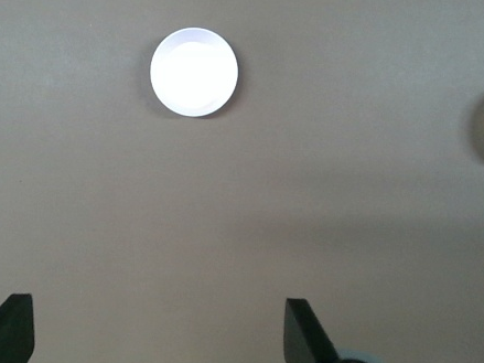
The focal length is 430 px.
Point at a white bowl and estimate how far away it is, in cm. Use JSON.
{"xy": [194, 62], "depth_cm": 62.3}
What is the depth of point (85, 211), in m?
0.660
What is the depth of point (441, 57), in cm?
61.3
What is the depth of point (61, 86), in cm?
63.9
